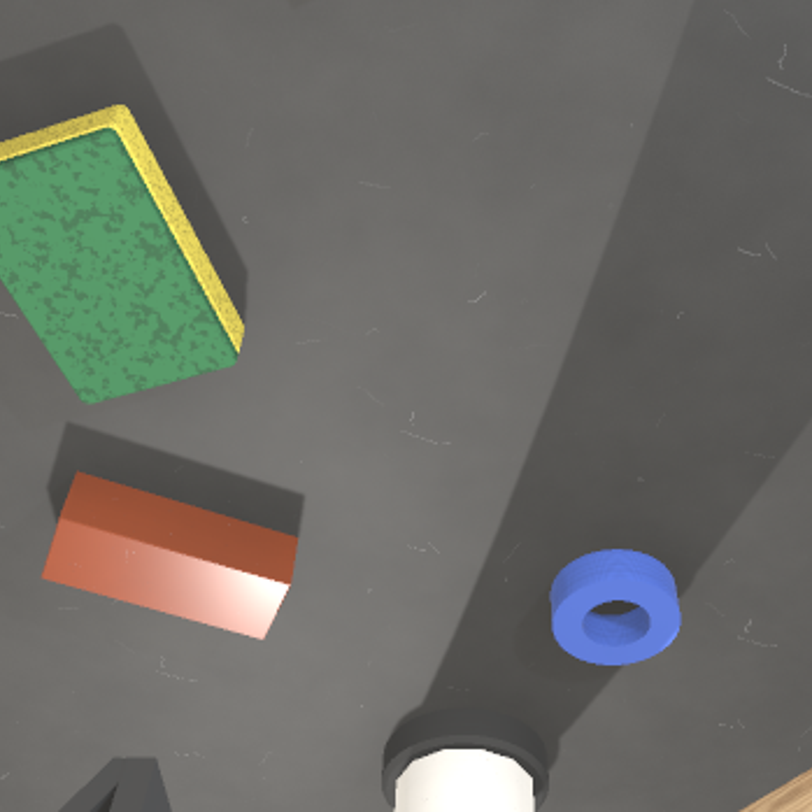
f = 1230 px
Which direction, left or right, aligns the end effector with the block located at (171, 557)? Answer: left
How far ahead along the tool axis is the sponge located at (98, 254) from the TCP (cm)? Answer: 29.9
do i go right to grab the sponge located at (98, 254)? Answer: No.
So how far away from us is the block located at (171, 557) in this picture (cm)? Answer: 53.6
